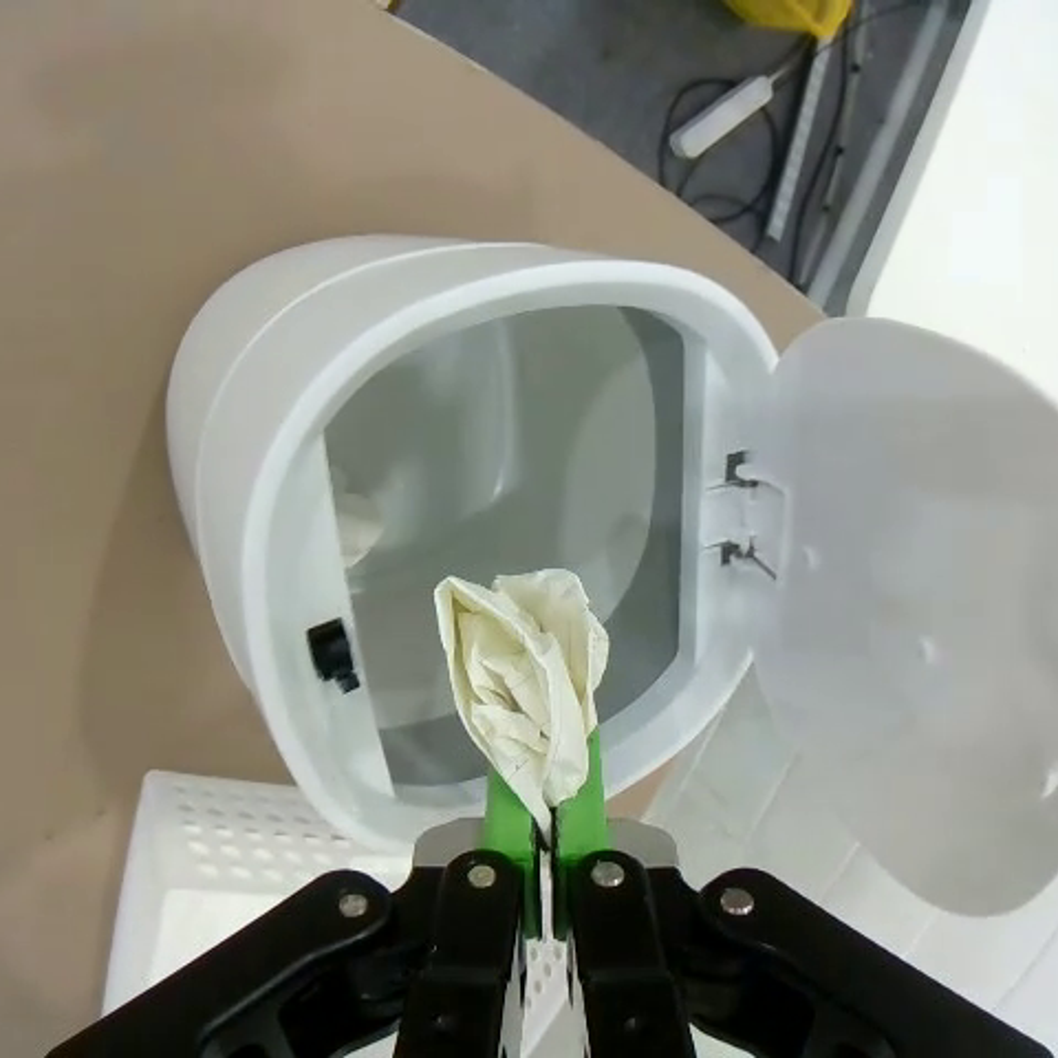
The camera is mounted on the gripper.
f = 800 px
Q1. In the real world, how long is the paper located at (523, 640) in cm? Roughly is fine. Digits only.
A1. 4

Q2. I'm curious how wide the paper located at (523, 640) is. (Unit: cm) Roughly is fine. Digits only.
A2. 2

